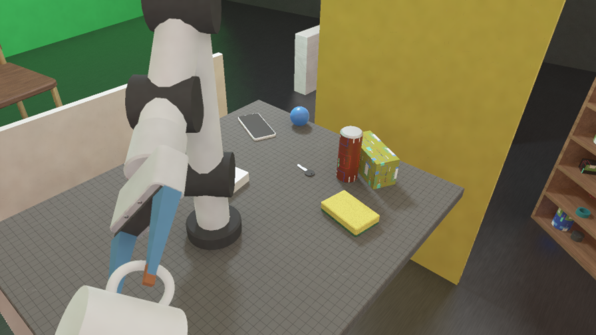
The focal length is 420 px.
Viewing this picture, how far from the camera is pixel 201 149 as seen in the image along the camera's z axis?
717 mm

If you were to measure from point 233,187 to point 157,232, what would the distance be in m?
0.38

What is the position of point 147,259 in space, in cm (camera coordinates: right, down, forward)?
(-14.9, 9.1, 41.4)

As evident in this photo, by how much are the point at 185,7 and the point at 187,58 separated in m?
0.07

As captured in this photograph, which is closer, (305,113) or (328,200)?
(328,200)

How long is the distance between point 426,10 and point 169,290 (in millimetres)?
1104

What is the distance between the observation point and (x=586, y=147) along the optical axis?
1606 millimetres

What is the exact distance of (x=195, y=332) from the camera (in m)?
0.69

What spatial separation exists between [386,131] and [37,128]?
106.9 cm

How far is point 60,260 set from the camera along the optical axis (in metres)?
0.81

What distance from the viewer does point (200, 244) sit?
0.83 metres

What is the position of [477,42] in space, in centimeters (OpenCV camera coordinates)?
(49.8, -34.7, 116.6)

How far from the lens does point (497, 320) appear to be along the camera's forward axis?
1480 mm

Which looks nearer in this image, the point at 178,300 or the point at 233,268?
the point at 178,300

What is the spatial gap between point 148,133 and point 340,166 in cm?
55.2

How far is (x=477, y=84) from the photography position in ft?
3.99

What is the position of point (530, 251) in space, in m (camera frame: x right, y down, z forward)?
(0.972, 0.352, 1.754)

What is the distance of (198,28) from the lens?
590 mm

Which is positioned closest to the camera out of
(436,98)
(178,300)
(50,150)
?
(178,300)

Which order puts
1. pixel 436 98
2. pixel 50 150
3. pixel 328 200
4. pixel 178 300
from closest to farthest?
1. pixel 178 300
2. pixel 328 200
3. pixel 50 150
4. pixel 436 98

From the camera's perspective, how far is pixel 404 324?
1461 millimetres

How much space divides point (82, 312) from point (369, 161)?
739mm
